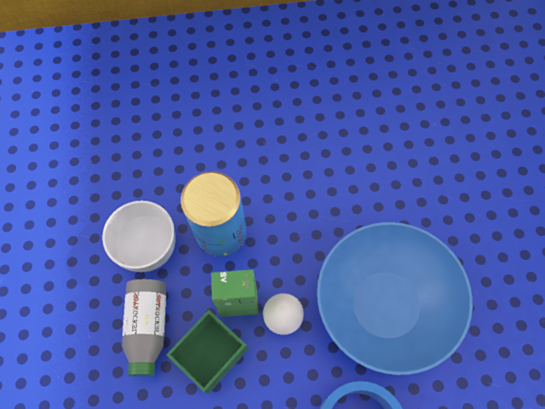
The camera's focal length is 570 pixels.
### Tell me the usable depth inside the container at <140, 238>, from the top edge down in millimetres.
33

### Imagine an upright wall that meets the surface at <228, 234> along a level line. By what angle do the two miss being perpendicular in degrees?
90

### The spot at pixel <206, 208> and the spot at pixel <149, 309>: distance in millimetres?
142

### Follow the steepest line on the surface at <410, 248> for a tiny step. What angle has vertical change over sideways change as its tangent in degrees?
48

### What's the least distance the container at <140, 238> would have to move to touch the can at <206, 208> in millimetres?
22

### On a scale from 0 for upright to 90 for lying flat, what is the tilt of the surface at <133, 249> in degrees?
90

